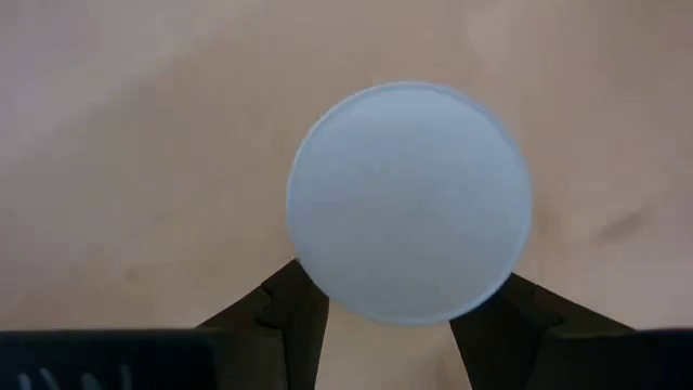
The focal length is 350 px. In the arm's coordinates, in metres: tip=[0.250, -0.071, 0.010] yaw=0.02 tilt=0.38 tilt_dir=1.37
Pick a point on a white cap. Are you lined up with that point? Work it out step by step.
White cap: at (409, 195)
Spot straight below the gripper: (382, 259)
Gap right in the picture ≈ -0.003 m
Gap up in the picture ≈ 0.018 m
Picture right, in the arm's axes = (cos(yaw), sin(yaw)) = (cos(0.02), sin(0.02)) = (1.000, 0.020)
Picture up, in the arm's axes = (-sin(yaw), cos(yaw)) = (-0.020, 1.000)
Move = gap right × picture right + gap up × picture up = -0.003 × (1.000, 0.020) + 0.018 × (-0.020, 1.000) = (-0.003, 0.018) m
New position = tip + move = (0.250, -0.071) + (-0.003, 0.018) = (0.247, -0.053) m
Distance to move = √((-0.003)² + 0.018²) = 0.018 m
Lined up (within 0.02 m)? 0.018 < 0.02, so yes
